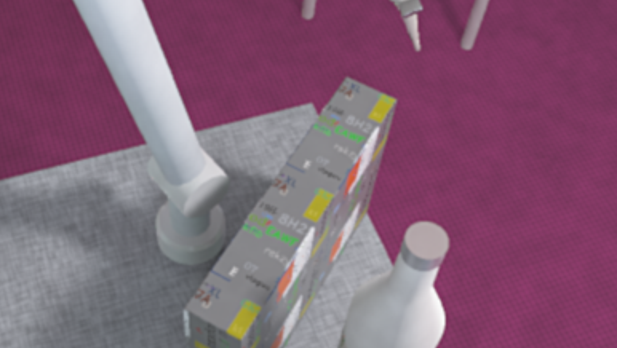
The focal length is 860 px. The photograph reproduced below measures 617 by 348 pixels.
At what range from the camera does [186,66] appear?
76.72 inches

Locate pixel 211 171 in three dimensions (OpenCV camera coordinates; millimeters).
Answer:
(-91, -2, 806)

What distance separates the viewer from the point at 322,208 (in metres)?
0.722

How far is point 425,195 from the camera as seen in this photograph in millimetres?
1801

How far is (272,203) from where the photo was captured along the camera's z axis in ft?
2.364

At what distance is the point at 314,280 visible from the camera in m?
0.833

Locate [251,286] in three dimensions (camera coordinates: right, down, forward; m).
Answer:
(-0.045, 0.089, 0.673)

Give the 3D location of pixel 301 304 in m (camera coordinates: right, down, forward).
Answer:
(-0.007, 0.126, 0.827)

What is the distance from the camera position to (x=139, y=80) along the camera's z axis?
0.647 m

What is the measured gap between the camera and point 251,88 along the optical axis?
1.928m

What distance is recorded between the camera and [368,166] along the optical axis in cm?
82.4

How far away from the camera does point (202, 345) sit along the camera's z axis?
69.4cm
